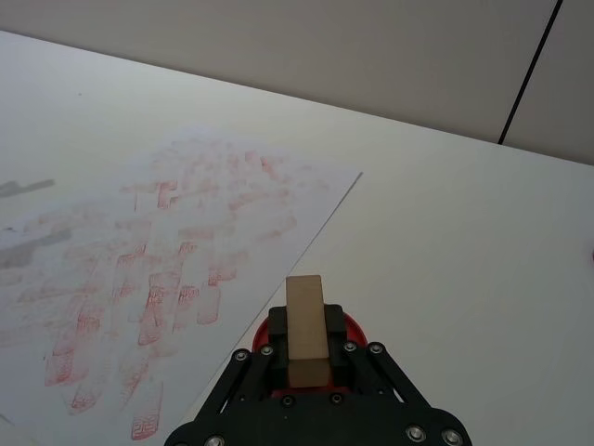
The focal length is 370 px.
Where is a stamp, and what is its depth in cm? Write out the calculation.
Location: (305, 325)
Edge pixels: (306, 275), (310, 386)
Size in pixels = sqrt((310 - 306)**2 + (386 - 275)**2) = 111 px
Physical size ~ 4.8 cm
Distance = focal length * physical size / size in pixels = 370 * 4.8 / 111 = 16.0 cm
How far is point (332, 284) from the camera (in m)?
0.247
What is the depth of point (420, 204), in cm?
32.0
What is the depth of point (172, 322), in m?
0.216
